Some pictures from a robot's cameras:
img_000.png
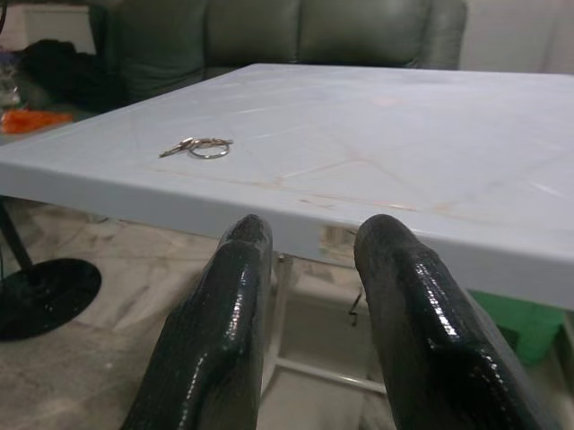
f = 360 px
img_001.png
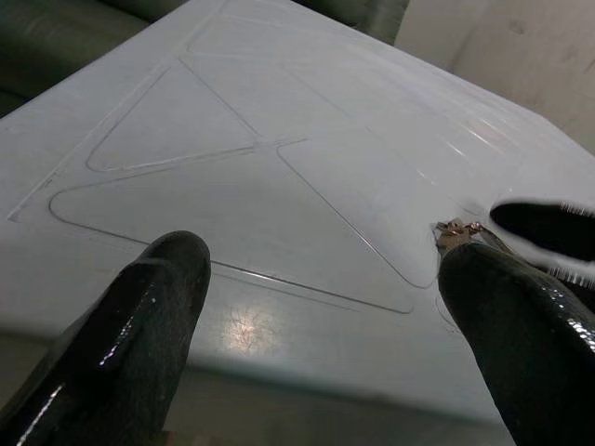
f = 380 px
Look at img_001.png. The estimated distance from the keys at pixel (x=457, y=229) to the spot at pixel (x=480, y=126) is 33.5 centimetres.
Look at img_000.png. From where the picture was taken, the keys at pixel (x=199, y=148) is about 38.4 centimetres away.
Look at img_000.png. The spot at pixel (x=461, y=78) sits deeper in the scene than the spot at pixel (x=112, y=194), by 46.2 centimetres.
